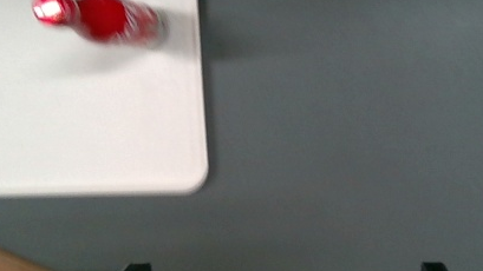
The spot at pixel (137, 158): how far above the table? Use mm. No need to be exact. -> 0 millimeters
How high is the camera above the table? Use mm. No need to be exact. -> 542 millimeters
